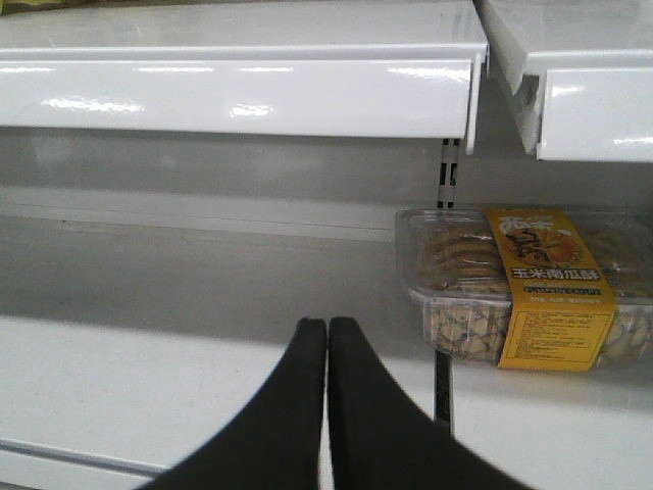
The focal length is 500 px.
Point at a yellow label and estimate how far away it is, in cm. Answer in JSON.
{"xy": [531, 291], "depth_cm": 39.5}
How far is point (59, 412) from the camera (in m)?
0.437
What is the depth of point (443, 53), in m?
0.203
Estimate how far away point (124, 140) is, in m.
0.656
